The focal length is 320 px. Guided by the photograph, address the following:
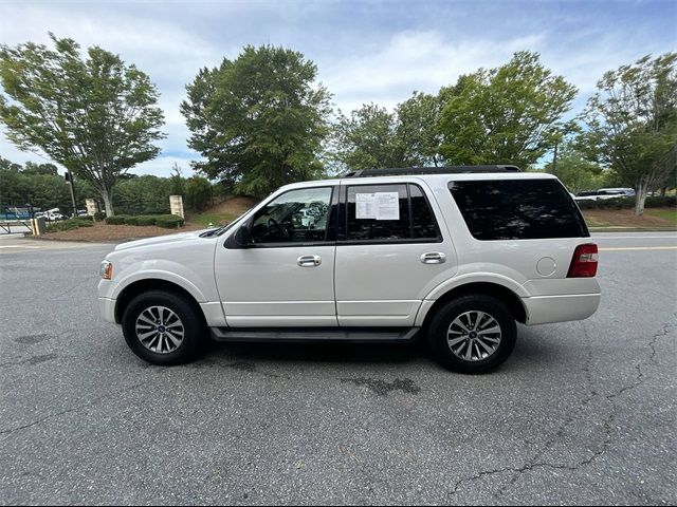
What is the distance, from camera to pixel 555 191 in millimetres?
2955

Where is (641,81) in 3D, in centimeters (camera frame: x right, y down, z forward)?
(1798, -1020, 1870)

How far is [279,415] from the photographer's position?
8.20ft

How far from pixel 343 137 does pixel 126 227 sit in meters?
18.5

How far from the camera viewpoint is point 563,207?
9.62ft

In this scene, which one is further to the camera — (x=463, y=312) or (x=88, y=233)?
(x=88, y=233)

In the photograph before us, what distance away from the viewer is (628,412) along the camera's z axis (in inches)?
97.4

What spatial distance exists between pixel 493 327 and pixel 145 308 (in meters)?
3.43

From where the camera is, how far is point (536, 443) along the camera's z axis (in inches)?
85.6

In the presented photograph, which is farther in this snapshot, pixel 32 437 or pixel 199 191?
pixel 199 191

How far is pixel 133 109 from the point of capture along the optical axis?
66.8 ft

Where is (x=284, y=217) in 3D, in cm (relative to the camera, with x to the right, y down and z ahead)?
(-55, -37, 320)

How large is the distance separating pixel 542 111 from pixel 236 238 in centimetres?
2183

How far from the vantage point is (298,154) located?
25.2m

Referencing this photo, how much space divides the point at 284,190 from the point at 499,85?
20.7m

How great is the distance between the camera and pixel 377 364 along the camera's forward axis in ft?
10.6

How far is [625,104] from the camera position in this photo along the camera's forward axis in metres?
19.1

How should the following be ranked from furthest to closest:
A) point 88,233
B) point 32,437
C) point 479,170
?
point 88,233
point 479,170
point 32,437

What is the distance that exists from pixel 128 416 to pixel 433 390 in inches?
99.2

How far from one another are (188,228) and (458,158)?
1813 centimetres

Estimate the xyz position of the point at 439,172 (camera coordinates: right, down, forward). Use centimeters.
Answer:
(102, -82, 319)

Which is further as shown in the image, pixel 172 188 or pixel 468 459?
pixel 172 188

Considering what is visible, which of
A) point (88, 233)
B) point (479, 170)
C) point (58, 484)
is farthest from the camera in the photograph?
point (88, 233)
